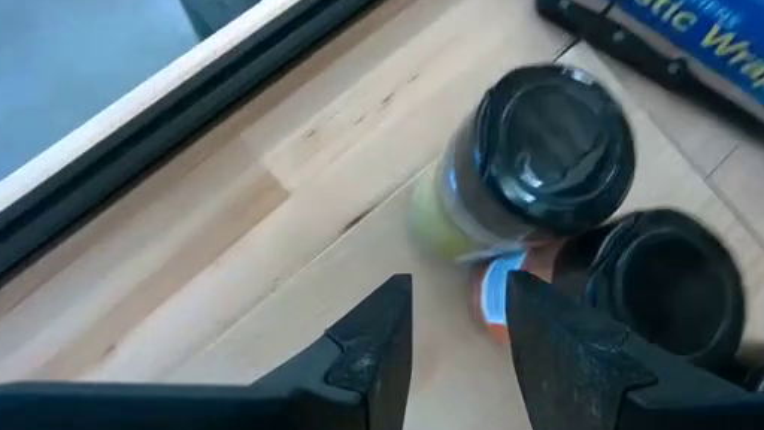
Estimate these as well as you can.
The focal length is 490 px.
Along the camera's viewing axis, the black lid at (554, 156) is 11.7 cm out.
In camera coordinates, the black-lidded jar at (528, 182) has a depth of 11.6 cm.
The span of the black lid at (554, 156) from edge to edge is 4.3 cm.
